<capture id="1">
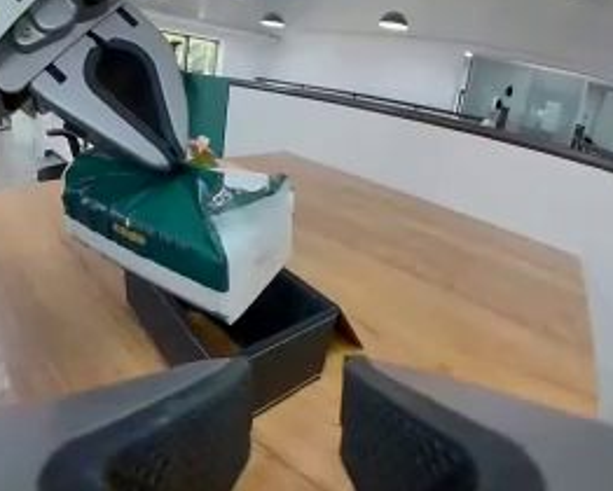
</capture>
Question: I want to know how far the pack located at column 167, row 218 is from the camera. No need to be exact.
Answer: 8 inches.

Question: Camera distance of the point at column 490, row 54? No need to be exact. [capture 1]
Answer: 194 inches.

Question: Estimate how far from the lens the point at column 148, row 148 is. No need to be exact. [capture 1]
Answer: 8 inches.

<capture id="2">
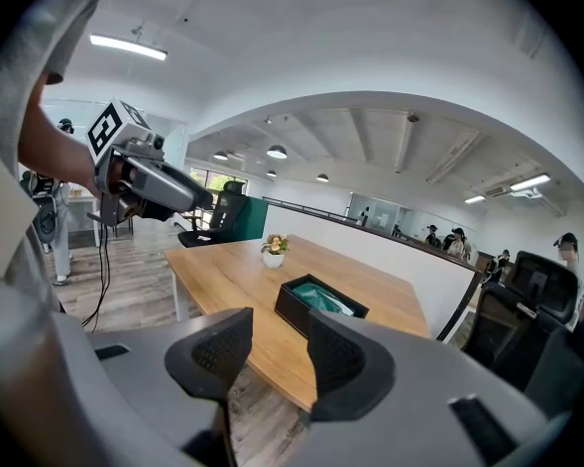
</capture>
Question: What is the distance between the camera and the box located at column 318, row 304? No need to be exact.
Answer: 14 inches.

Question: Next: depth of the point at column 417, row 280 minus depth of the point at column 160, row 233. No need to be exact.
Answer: -60 inches.

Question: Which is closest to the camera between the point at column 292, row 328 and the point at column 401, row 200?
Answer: The point at column 292, row 328.

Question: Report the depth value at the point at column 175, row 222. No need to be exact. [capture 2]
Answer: 120 inches.

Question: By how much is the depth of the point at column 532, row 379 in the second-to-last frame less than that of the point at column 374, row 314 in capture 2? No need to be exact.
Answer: 3 inches.

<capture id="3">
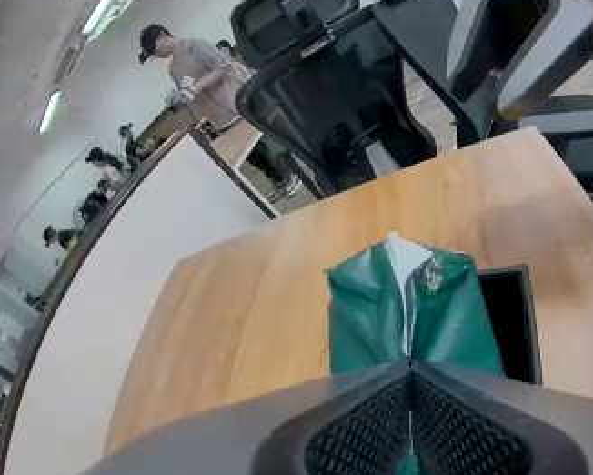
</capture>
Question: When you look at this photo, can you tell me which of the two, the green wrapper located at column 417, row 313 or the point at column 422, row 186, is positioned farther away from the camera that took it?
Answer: The point at column 422, row 186.

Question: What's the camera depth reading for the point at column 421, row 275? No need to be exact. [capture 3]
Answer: 5 inches.

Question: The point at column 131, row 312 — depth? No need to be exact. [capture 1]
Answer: 16 inches.

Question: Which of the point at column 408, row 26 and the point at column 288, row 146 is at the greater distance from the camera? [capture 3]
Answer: The point at column 288, row 146.

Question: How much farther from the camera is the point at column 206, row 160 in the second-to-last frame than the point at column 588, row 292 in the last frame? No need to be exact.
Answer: 192 inches.

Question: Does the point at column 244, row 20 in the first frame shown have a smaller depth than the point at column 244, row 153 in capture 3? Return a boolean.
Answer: False

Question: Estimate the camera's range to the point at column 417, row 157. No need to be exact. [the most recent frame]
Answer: 37 inches.

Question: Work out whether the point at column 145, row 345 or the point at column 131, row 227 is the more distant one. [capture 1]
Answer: The point at column 145, row 345.

